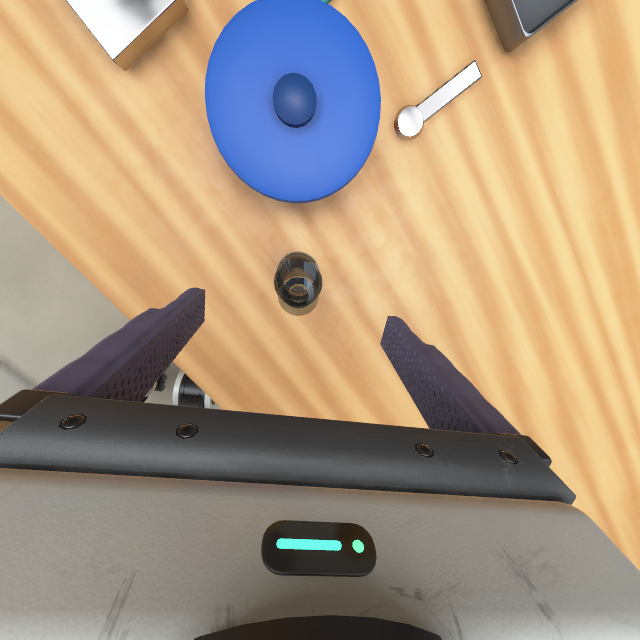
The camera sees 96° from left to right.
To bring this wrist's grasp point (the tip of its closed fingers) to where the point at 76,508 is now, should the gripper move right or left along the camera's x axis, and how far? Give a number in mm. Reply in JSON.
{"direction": "left", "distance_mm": 24}

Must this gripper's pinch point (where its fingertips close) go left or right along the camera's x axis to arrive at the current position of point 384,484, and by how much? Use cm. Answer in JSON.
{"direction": "right", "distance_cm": 3.0}

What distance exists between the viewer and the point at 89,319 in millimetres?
1202

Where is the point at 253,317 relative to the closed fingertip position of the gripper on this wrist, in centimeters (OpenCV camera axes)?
(-9.5, -0.3, 27.5)

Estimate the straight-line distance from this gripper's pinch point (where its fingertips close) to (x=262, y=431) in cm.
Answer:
14.0

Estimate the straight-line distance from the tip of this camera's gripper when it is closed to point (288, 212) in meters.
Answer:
0.28

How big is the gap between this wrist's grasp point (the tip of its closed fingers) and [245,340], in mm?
310

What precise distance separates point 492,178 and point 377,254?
206 mm

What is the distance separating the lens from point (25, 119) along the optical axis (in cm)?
37.7

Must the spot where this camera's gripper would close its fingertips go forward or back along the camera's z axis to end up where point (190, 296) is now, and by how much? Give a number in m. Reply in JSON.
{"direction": "back", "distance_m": 0.031}

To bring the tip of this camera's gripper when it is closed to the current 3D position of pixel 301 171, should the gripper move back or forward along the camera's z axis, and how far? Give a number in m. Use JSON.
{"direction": "forward", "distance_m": 0.113}

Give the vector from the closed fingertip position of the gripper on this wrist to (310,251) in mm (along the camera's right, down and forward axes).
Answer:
(1, -107, 248)

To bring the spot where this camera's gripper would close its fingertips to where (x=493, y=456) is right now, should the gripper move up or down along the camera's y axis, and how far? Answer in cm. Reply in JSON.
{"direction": "down", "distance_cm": 3.7}

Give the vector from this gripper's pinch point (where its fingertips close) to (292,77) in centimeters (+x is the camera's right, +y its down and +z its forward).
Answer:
(-1.1, -23.3, 7.1)

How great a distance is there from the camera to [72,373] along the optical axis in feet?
0.31

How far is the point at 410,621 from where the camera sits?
0.135ft

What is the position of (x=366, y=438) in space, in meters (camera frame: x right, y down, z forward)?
(0.012, 0.031, 0.074)

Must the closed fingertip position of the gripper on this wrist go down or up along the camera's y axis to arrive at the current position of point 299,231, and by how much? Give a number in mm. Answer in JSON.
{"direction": "up", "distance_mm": 135}

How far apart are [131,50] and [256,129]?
0.21 meters

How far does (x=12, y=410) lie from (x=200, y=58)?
1.547 ft
